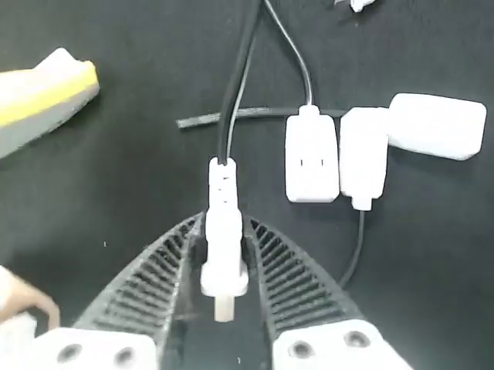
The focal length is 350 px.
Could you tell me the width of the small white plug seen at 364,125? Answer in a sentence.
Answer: A gripper closing on the small white plug seen at 364,125 needs an opening of about 2.5 centimetres.
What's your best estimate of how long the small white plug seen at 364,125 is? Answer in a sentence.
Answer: The object referred to as the small white plug seen at 364,125 is roughly 5.8 centimetres long.
